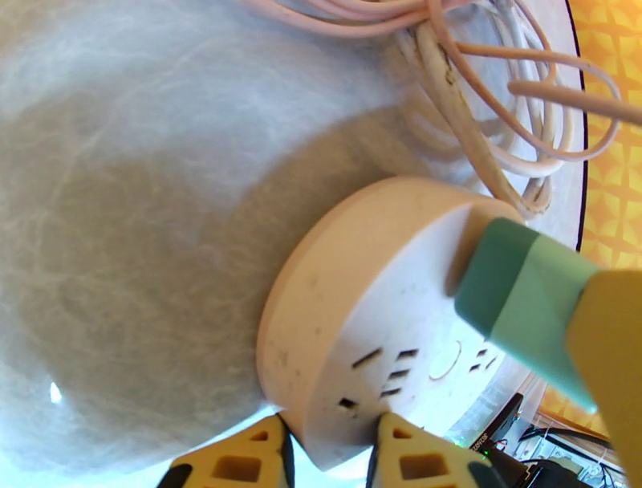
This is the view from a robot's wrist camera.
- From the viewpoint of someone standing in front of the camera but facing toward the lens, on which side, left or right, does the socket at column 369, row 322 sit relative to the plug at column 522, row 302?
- Right.
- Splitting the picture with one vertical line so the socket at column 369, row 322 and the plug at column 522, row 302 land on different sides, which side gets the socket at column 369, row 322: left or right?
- Left.
